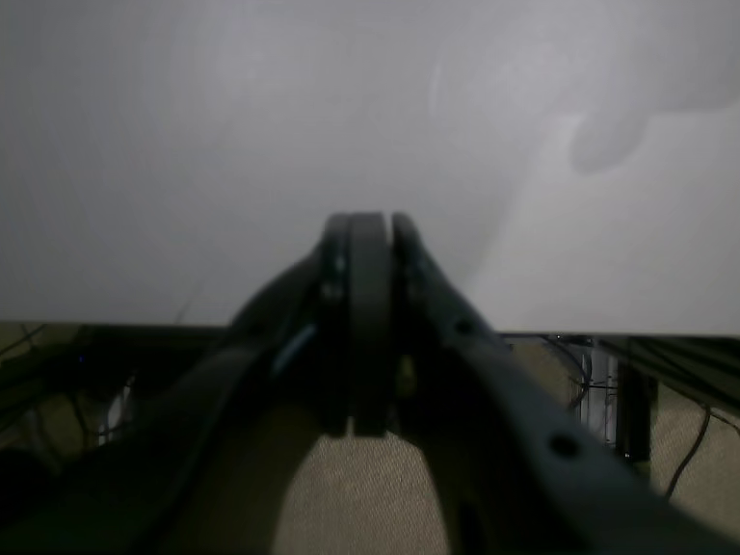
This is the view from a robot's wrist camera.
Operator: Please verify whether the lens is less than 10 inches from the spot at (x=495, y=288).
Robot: yep
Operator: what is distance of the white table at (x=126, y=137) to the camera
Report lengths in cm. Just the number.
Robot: 18.0
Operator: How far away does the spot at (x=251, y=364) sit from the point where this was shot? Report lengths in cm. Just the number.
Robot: 7.7
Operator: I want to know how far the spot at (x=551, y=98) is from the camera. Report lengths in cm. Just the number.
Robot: 17.4
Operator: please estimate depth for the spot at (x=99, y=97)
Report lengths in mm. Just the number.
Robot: 180
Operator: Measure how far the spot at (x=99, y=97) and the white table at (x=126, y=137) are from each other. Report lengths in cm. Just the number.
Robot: 1.7
